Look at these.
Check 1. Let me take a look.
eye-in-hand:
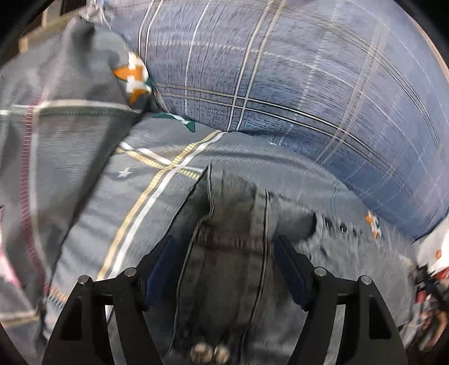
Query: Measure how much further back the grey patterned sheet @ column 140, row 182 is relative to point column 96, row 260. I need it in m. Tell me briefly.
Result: 0.048 meters behind.
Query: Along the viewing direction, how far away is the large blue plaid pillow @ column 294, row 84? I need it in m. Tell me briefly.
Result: 0.177 meters from the camera.
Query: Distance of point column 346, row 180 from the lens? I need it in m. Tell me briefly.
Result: The depth is 0.271 meters.
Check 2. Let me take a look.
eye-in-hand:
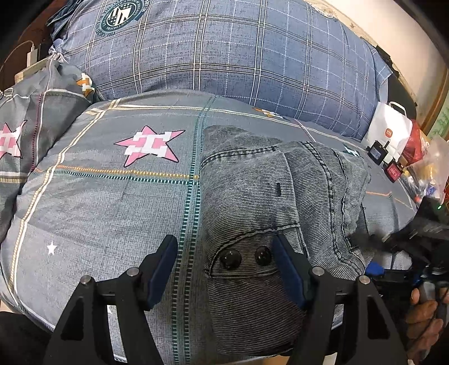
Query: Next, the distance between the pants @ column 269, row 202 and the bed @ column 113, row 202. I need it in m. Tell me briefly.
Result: 0.154 meters or so.
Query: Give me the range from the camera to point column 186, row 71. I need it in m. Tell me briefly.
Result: Estimated at 0.352 meters.
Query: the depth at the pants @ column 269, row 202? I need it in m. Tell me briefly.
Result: 0.121 meters or so.
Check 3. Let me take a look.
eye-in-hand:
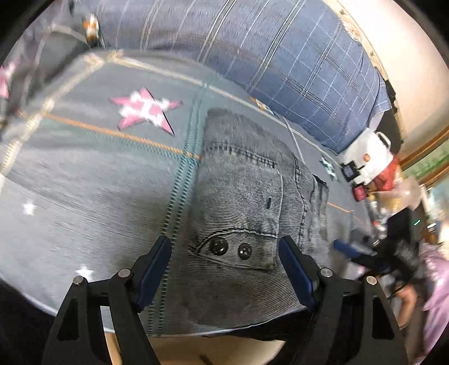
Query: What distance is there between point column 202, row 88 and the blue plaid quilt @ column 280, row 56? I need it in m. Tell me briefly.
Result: Best guess: 0.270 meters.
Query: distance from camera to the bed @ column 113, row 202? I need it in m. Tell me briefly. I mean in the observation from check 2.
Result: 0.157 meters or so.
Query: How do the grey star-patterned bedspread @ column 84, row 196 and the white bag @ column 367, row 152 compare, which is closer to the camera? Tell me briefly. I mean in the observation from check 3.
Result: The grey star-patterned bedspread is nearer.
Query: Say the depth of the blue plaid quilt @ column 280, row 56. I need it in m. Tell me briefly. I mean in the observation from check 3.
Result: About 0.344 meters.
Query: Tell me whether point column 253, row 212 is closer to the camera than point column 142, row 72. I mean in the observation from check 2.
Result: Yep
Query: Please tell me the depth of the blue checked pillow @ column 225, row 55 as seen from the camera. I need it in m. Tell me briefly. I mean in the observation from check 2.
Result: Maybe 0.340 meters.
